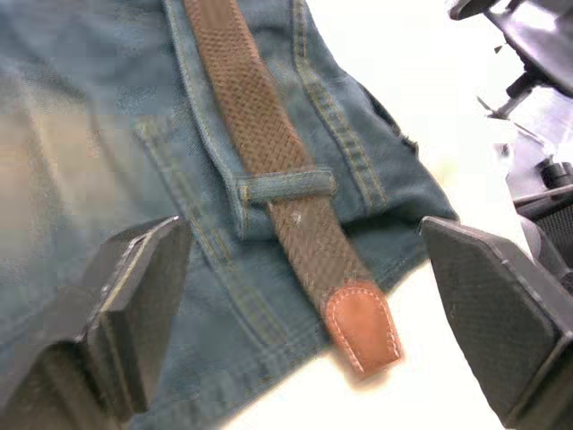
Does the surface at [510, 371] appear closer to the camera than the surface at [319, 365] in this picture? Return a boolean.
True
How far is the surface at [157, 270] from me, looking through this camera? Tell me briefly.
Around 2.9 inches.
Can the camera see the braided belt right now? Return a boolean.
True
